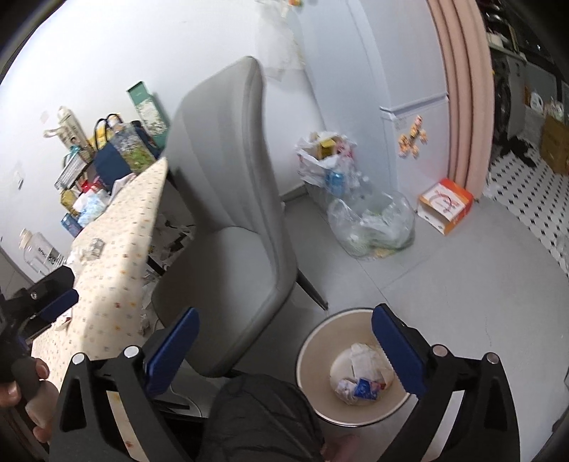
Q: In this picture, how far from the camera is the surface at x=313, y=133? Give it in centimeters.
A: The surface at x=313, y=133 sits 108.1 cm from the camera.
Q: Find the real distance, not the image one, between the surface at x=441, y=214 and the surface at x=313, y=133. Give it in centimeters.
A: The real-world distance between the surface at x=441, y=214 and the surface at x=313, y=133 is approximately 77.9 cm.
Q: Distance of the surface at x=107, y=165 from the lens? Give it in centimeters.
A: Looking through the camera, the surface at x=107, y=165 is about 56.4 cm away.
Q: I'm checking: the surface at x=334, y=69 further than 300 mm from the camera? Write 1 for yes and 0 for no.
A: 1
